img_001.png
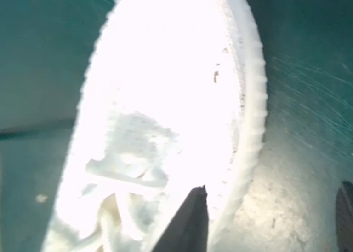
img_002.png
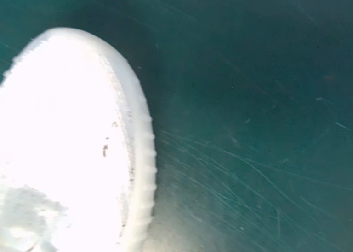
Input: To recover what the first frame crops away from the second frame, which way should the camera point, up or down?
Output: up
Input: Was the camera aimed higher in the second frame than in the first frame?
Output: yes
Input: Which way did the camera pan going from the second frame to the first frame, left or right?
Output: left
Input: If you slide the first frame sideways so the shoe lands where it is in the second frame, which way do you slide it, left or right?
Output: left
